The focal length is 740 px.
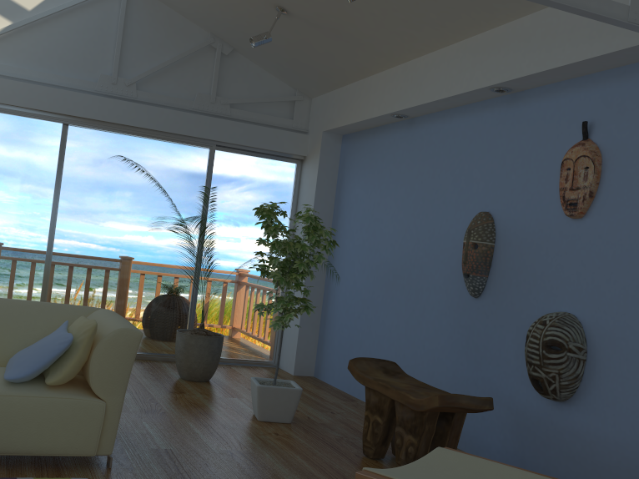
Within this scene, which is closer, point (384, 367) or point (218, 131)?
point (384, 367)

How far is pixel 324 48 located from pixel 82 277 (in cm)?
277

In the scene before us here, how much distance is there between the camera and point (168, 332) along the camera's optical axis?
21.3 ft

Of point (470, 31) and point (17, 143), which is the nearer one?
point (470, 31)

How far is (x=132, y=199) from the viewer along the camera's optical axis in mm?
6352

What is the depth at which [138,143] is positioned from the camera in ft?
20.9

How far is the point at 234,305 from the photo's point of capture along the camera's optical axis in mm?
6807

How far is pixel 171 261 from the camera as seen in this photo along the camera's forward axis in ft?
21.3

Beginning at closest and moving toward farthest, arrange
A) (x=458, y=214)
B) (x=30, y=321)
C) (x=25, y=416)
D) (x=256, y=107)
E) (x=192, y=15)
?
(x=25, y=416) < (x=30, y=321) < (x=458, y=214) < (x=192, y=15) < (x=256, y=107)

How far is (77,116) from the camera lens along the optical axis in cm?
608

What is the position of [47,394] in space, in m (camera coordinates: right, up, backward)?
(-1.19, -0.67, -3.16)

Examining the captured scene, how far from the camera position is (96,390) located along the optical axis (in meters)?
3.27

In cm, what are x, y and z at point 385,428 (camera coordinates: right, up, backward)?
(36, -102, -404)

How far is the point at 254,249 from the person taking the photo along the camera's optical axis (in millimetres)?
6871

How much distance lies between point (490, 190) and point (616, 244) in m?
1.08

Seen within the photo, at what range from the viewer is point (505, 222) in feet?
14.7

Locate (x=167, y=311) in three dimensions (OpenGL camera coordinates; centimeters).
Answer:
(-135, -64, -650)

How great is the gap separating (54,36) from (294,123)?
2232mm

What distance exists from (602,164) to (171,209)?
383 cm

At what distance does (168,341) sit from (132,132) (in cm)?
186

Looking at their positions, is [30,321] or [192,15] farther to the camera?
[192,15]

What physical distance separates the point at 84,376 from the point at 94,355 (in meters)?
0.30

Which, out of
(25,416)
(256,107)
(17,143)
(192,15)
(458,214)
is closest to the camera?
(25,416)
